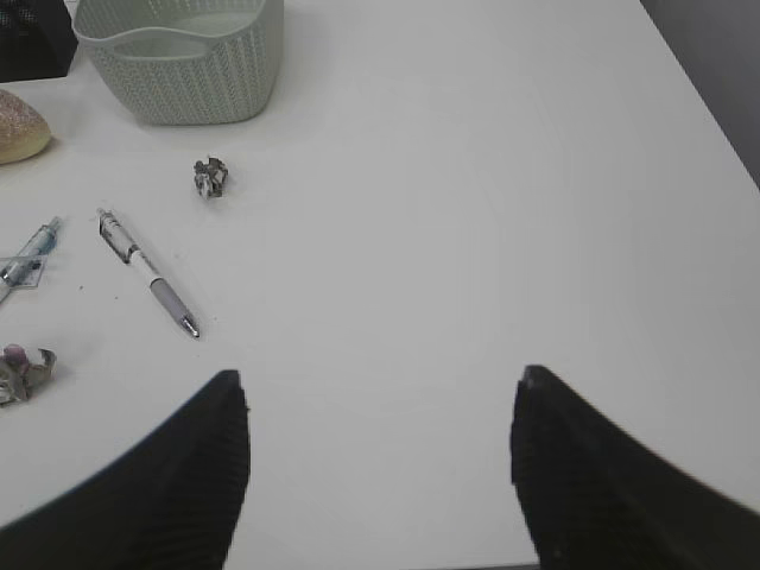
**Question:** How far should I advance the hand so its fingertips are level with the sage-green basket located at 183,62 in mm? No need to be exact. Answer in a sentence.
**Answer:** Ignoring sideways offset, the sage-green basket located at 183,62 is ahead of the fingertips along the tool axis by 379 mm.

**Question:** I want to know the distance between the gripper fingertips and the white-grey pen located at 114,234. [mm] No need to be exact. Answer in a sentence.
**Answer:** Right now, the white-grey pen located at 114,234 is 373 mm from the gripper tips.

**Question:** In this wrist-cam shot, is the sage-green basket located at 183,62 on the left or the right side of the fingers? Answer in a sentence.
**Answer:** In the photo, the sage-green basket located at 183,62 is found to the left of the gripper.

**Question:** The sage-green basket located at 183,62 relative to the end effector axis, up/down, as seen from the wrist camera in mm? No need to be exact. Answer in a sentence.
**Answer:** According to the wrist camera, the sage-green basket located at 183,62 sits relative to the claw's center line at 27 mm up.

